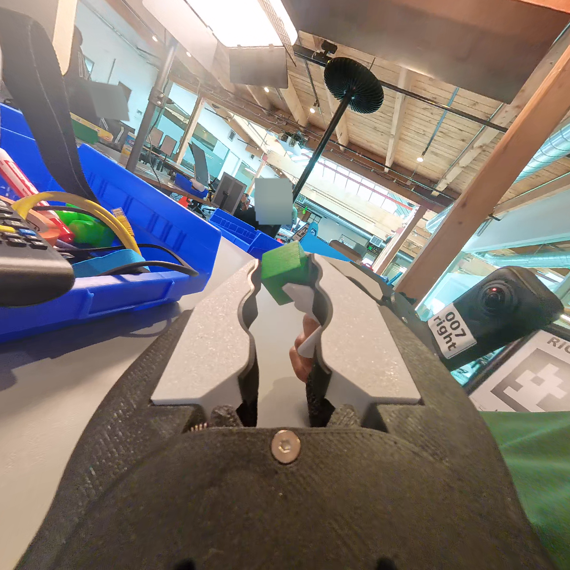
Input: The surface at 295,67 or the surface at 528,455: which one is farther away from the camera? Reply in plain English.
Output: For the surface at 295,67 versus the surface at 528,455, the deeper object is the surface at 295,67.
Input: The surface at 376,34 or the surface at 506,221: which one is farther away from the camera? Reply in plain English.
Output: For the surface at 376,34 versus the surface at 506,221, the deeper object is the surface at 506,221.
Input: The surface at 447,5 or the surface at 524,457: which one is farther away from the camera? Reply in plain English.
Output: For the surface at 447,5 versus the surface at 524,457, the deeper object is the surface at 447,5.
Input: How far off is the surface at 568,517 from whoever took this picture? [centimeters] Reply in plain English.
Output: The camera is separated from the surface at 568,517 by 17 cm.
